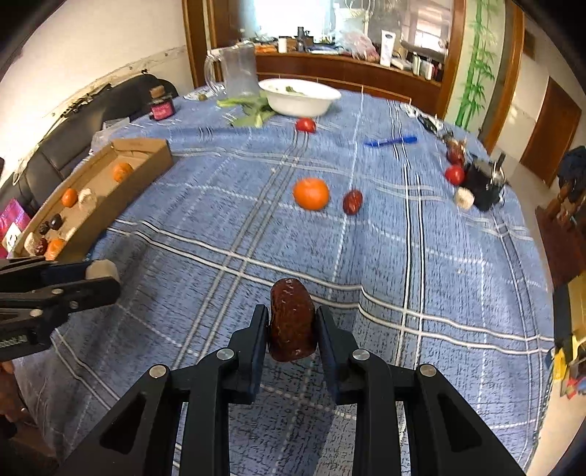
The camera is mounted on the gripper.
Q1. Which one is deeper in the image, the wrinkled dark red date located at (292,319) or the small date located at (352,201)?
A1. The small date.

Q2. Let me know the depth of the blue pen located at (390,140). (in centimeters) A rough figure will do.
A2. 30cm.

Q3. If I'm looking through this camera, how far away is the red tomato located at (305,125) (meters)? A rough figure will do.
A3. 0.30m.

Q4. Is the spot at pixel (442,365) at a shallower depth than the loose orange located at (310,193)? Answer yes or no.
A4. Yes.

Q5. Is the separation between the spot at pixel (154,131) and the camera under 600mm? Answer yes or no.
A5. Yes.

